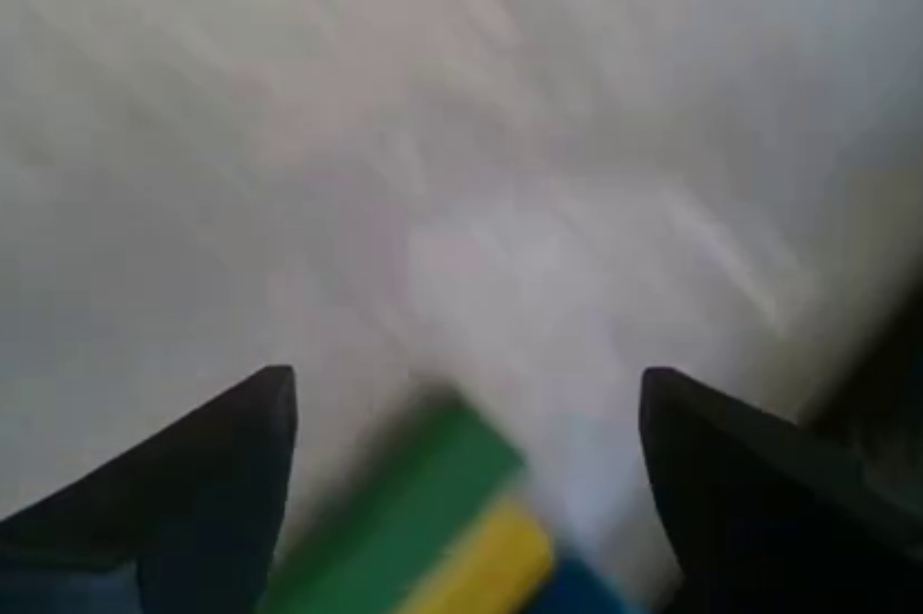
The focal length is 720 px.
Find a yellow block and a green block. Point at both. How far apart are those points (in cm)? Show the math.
Yellow block: at (475, 590), depth ~ 18.4 cm
Green block: at (347, 577), depth ~ 17.4 cm
Offset across the image ~ 3.3 cm
Depth offset = 18.4 - 17.4 = 1.0 cm
Total distance = sqrt(offset across the image**2 + depth offset**2) = sqrt(3.3**2 + 1.0**2) = 3.4 cm
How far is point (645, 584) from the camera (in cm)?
22.1
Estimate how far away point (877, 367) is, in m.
0.22
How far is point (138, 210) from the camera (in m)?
0.16
